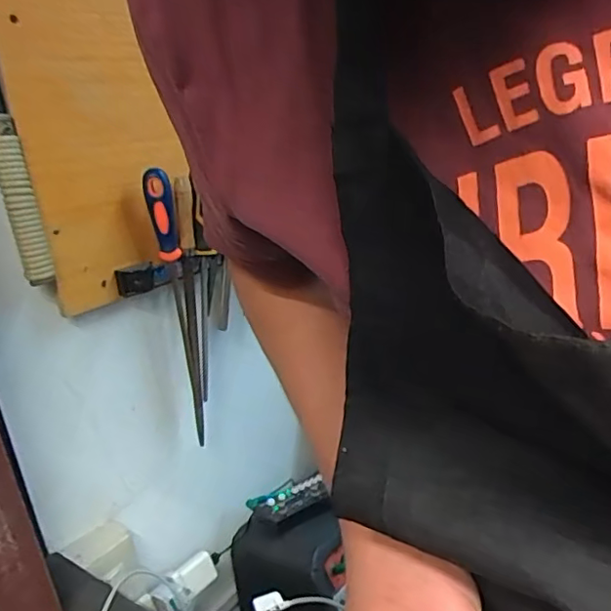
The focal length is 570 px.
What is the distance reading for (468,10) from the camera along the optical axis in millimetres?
174

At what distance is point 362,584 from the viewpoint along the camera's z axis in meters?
0.288

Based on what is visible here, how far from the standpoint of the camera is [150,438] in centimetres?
72.8

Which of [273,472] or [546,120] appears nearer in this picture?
[546,120]

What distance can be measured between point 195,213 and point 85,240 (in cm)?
13.1

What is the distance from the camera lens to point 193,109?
10.68 inches

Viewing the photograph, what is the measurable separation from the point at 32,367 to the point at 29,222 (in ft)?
0.513

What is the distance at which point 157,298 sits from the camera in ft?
2.336

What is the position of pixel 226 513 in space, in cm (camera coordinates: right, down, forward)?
(-11.5, 30.4, 82.8)

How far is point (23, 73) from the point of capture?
21.08 inches

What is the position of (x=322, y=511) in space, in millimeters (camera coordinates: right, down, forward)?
(24, 286, 785)

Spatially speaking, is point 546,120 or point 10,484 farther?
point 10,484

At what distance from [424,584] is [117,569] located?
0.502 metres

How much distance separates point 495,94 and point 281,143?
0.288ft

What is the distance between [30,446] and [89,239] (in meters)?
0.228

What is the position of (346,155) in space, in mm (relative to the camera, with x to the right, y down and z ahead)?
(15, -53, 201)

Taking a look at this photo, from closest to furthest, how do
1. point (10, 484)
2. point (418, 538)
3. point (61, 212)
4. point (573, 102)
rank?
point (573, 102) < point (418, 538) < point (10, 484) < point (61, 212)

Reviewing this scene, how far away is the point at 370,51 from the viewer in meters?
0.186

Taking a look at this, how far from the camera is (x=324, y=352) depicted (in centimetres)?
38.1

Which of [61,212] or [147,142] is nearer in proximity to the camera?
[61,212]

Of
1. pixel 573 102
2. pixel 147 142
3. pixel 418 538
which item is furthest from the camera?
pixel 147 142

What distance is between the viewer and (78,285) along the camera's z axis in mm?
601

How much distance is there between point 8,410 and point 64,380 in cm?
7.1
